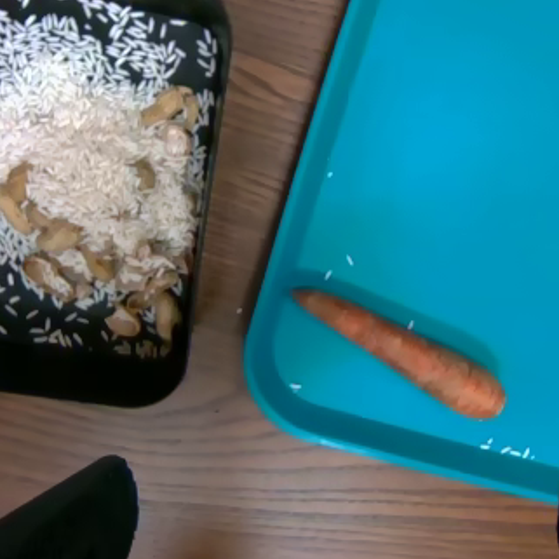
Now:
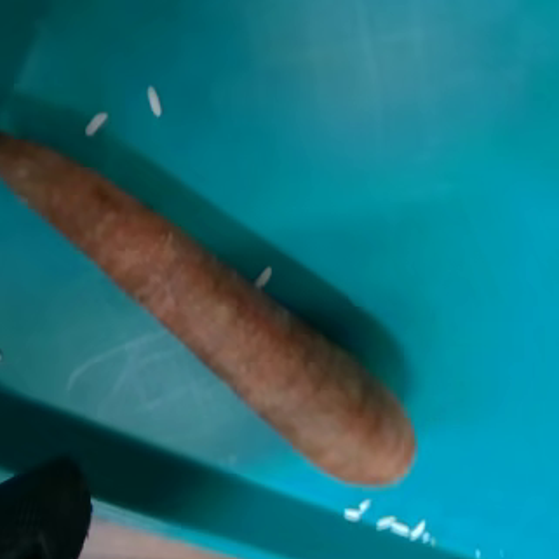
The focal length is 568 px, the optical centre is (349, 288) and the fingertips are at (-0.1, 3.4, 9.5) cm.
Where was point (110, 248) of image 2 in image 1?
[346, 325]
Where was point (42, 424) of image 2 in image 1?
[322, 413]
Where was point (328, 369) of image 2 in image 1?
[450, 359]
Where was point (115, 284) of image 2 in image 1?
[350, 339]
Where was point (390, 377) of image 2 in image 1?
[484, 362]
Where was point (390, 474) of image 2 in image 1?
[493, 408]
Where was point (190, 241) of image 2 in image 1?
[377, 315]
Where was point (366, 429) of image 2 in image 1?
[474, 385]
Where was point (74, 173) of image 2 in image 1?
[326, 297]
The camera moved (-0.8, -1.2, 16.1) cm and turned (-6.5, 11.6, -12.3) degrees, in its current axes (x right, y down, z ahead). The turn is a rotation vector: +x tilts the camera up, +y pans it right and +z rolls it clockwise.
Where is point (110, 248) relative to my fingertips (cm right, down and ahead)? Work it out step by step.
In image 1: (346, 325)
Lens distortion: small
Without the rotation = (346, 325) rotated by (6.5, -11.6, 12.3) degrees = (229, 247)
Parallax in x = 229 - 110 = 119 px
Pixels from centre = 229 - 349 = -120 px
Depth = (focal length · move right - pixels from centre · move ahead) / parallax = (568 · (-0.8) - (-120) · 16.1) / 119 = (-454.4 - (-1932)) / 119 = 1477.6 / 119 = 12.4 cm
Right of the camera = (x - centre x) · depth / focal length = (110 - 349) · 12.4 / 568 = -5.2 cm
Down from the camera = (y - centre y) · depth / focal length = (248 - 288) · 12.4 / 568 = -0.9 cm
From the fingertips = (right, down, depth) - fingertips = (-5.2, -0.9, 12.4) - (-0.1, 3.4, 9.5) = (-5.1, -4.3, 2.9) cm
Between the fingers? no
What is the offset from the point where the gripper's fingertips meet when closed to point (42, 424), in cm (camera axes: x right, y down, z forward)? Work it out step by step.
In image 1: (322, 413)
Lens distortion: small
Without the rotation = (322, 413) rotated by (6.5, -11.6, 12.3) degrees = (186, 329)
Parallax in x = 186 - 42 = 144 px
Pixels from centre = 186 - 349 = -163 px
Depth = (focal length · move right - pixels from centre · move ahead) / parallax = (568 · (-0.8) - (-163) · 16.1) / 144 = (-454.4 - (-2624.3)) / 144 = 2169.9 / 144 = 15.1 cm
Right of the camera = (x - centre x) · depth / focal length = (42 - 349) · 15.1 / 568 = -8.2 cm
Down from the camera = (y - centre y) · depth / focal length = (424 - 288) · 15.1 / 568 = 3.6 cm
From the fingertips = (right, down, depth) - fingertips = (-8.2, 3.6, 15.1) - (-0.1, 3.4, 9.5) = (-8.1, 0.2, 5.6) cm
Between the fingers? no
